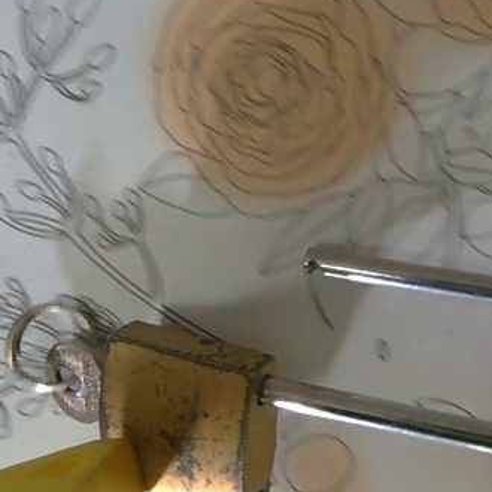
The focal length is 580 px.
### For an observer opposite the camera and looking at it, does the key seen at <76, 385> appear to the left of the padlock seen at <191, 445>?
No

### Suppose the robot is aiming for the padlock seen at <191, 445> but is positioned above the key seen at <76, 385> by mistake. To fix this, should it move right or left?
Right

